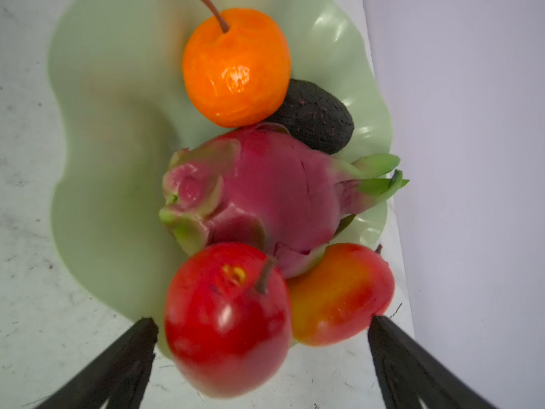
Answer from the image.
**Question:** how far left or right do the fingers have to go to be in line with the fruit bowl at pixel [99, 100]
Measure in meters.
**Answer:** Left 0.070 m

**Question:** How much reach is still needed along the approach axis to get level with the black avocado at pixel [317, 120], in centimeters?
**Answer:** Around 9.8 cm

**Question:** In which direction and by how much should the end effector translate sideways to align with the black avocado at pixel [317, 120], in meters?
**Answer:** Right 0.040 m

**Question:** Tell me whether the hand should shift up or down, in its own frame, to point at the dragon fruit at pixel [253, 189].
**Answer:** Up

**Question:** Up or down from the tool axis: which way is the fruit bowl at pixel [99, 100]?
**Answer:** Up

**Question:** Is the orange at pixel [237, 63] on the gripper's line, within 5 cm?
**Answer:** Nope

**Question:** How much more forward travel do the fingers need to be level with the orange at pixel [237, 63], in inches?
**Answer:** Around 2.2 in

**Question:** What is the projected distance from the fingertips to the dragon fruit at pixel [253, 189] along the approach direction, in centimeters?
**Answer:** Around 3.4 cm

